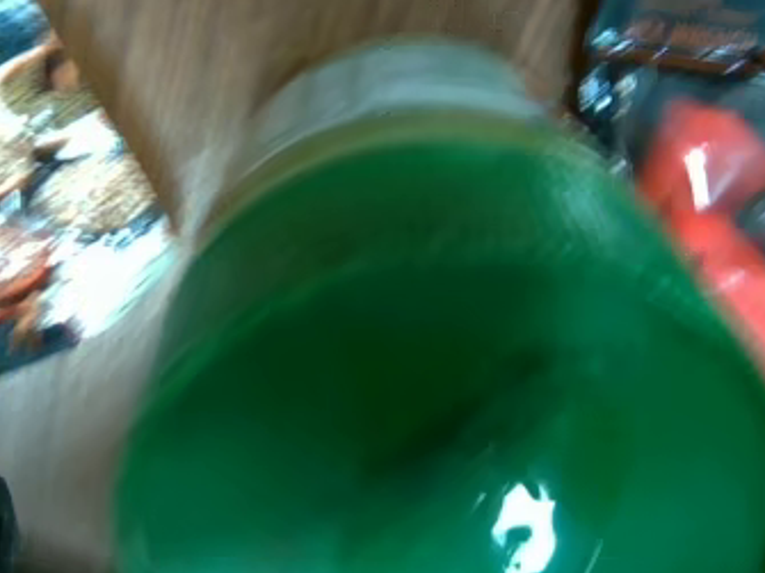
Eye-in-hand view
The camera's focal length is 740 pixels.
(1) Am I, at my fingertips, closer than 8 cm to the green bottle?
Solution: yes
